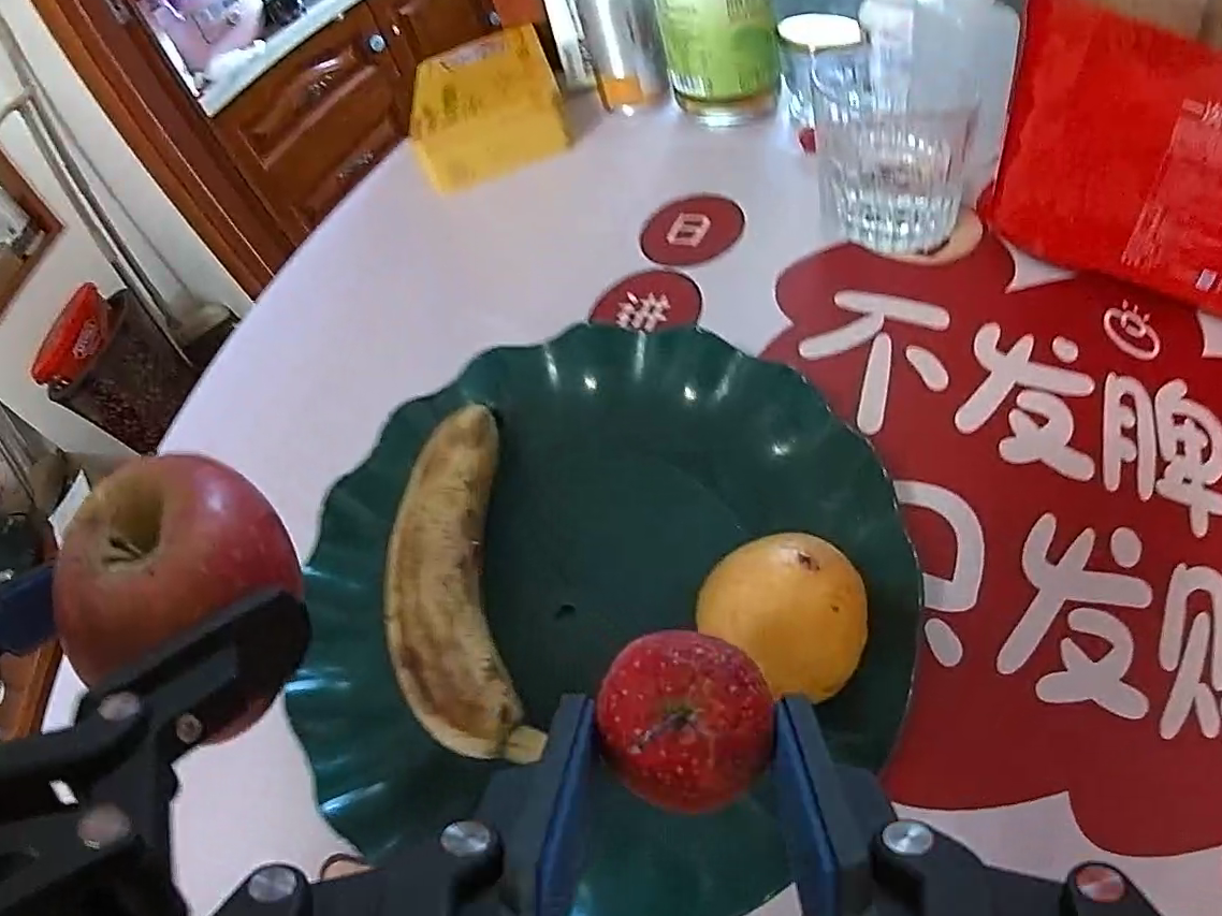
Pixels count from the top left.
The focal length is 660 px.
Width across the small bright red apple at x=687, y=717, please. Use meters. -> 0.031 m
When you look at this photo, can you tell me which of the two, the dark green scalloped plate at x=682, y=406 or the round yellow-orange citrus fruit at x=784, y=610, is positioned farther away from the camera that took it? -> the dark green scalloped plate
How far from the camera would you say the small bright red apple at x=687, y=717 is in meters? -> 0.106 m
